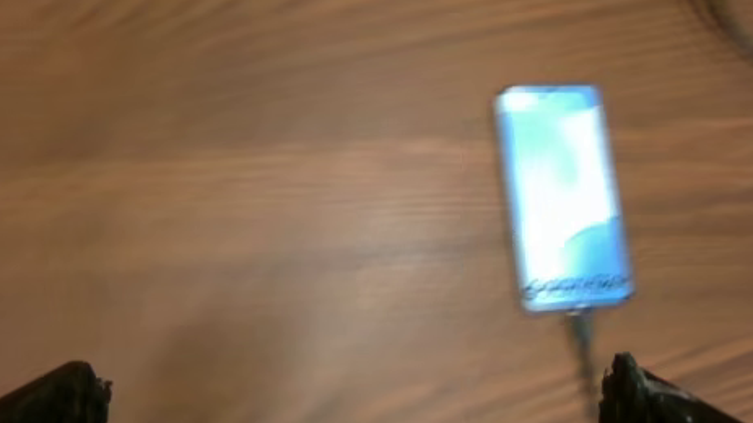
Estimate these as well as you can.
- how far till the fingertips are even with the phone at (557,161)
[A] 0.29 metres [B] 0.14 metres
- A
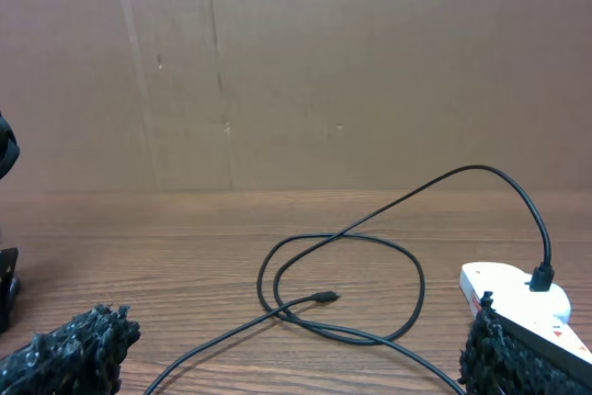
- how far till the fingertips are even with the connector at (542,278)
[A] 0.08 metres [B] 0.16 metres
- B
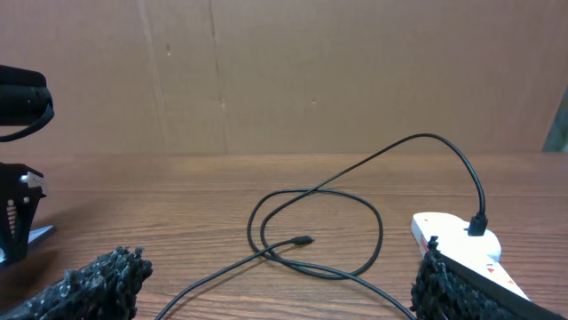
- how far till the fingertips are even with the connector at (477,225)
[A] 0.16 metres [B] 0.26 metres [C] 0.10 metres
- A
